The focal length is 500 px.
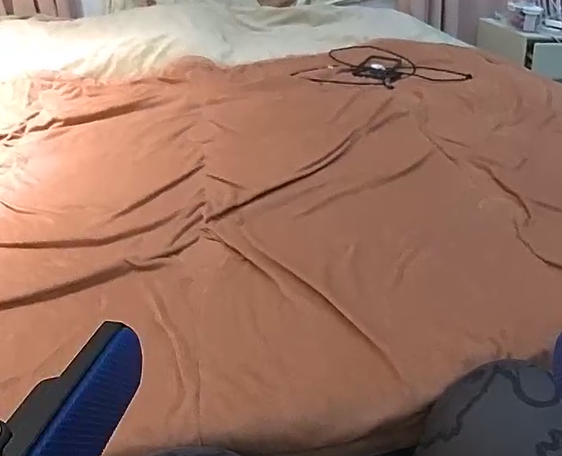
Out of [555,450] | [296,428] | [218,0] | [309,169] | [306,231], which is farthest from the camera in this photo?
[218,0]

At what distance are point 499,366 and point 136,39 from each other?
1138 millimetres

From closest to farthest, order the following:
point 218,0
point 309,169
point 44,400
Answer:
point 44,400, point 309,169, point 218,0

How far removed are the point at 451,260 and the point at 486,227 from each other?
8.4cm

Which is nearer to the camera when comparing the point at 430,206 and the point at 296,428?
the point at 296,428

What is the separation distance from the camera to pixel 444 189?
63.9 centimetres

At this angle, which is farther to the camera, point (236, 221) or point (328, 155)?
point (328, 155)

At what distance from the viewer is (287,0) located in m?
1.708

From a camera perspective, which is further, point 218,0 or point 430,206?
point 218,0

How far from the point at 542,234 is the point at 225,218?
387mm

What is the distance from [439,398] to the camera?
0.366m

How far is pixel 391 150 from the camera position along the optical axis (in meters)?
0.739

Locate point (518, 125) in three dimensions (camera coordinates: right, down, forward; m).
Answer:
(0.418, -0.177, 0.796)

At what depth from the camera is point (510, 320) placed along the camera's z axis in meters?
0.432

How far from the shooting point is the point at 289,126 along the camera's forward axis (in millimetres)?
840

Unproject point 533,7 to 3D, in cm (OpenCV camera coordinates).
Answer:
(89.8, -78.5, 150.0)

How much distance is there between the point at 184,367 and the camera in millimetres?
416

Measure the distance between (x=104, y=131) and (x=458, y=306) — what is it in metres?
0.683

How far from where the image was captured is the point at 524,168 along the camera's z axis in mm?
668

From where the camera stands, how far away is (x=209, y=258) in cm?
54.8

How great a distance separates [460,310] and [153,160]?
0.518m

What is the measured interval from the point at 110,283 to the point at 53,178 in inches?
11.95

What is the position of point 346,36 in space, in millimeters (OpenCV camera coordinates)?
(175, -526, 1298)
